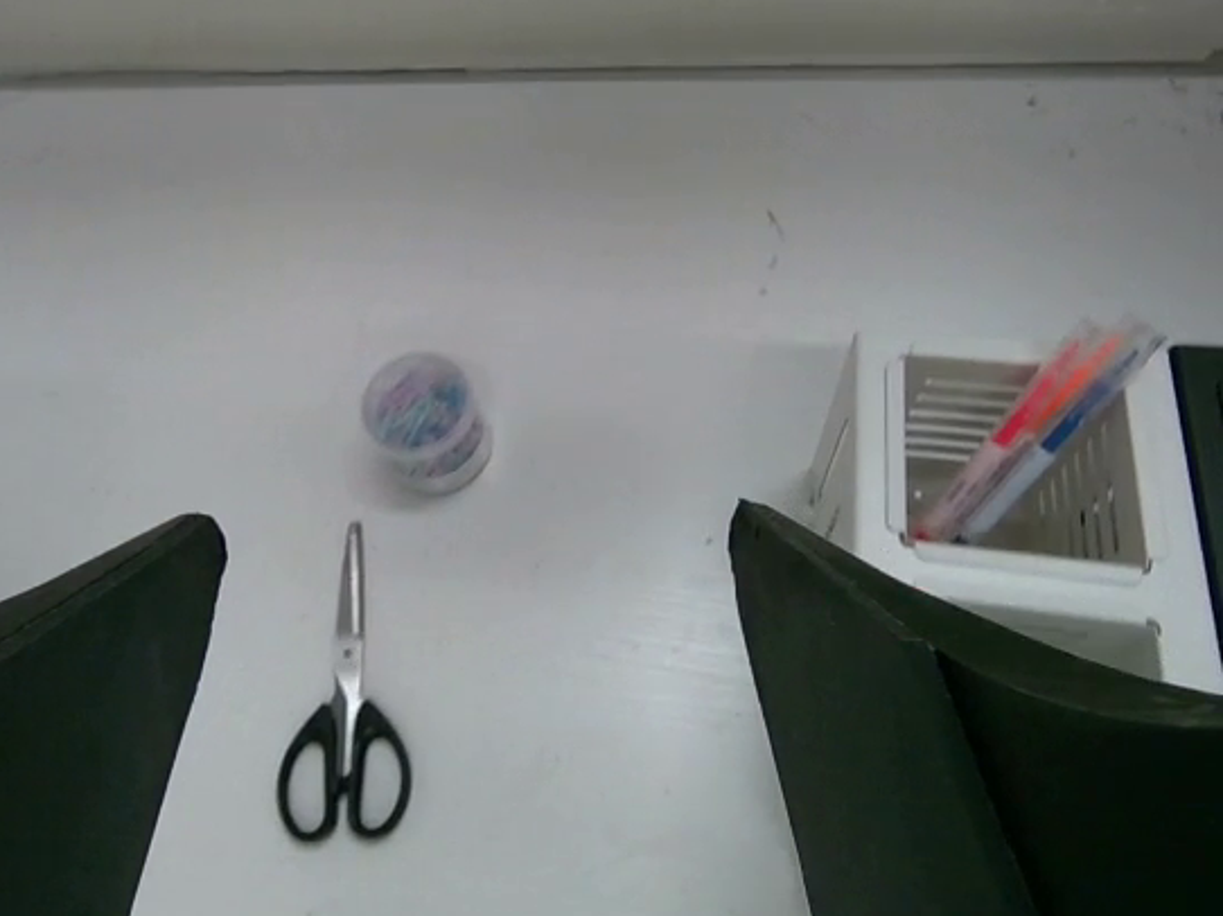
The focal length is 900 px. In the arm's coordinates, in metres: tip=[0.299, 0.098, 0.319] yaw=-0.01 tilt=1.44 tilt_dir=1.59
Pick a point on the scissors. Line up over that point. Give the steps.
Scissors: at (344, 736)
Going straight down, the gripper lands at: (619, 800)
Offset right in the picture ≈ -0.128 m
Offset up in the picture ≈ 0.032 m
Picture right, in the arm's axes = (cos(yaw), sin(yaw)) = (cos(-0.01), sin(-0.01)) = (1.000, -0.010)
Picture up, in the arm's axes = (-sin(yaw), cos(yaw)) = (0.010, 1.000)
Move = offset right × picture right + offset up × picture up = -0.128 × (1.000, -0.010) + 0.032 × (0.010, 1.000) = (-0.128, 0.033) m
Goal = tip + move = (0.299, 0.098) + (-0.128, 0.033) = (0.171, 0.131) m
Distance to move = √((-0.128)² + 0.033²) = 0.132 m
Lined up before moving (within 0.02 m)? 0.132 ≥ 0.02, so no
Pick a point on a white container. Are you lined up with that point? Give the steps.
White container: at (1012, 560)
Going straight down, the gripper lands at: (619, 800)
Offset right in the picture ≈ 0.142 m
Offset up in the picture ≈ 0.047 m
Picture right, in the arm's axes = (cos(yaw), sin(yaw)) = (cos(-0.01), sin(-0.01)) = (1.000, -0.010)
Picture up, in the arm's axes = (-sin(yaw), cos(yaw)) = (0.010, 1.000)
Move = offset right × picture right + offset up × picture up = 0.142 × (1.000, -0.010) + 0.047 × (0.010, 1.000) = (0.142, 0.046) m
Goal = tip + move = (0.299, 0.098) + (0.142, 0.046) = (0.441, 0.144) m
Distance to move = √(0.142² + 0.046²) = 0.149 m
Lined up (within 0.02 m)? 0.149 ≥ 0.02, so no
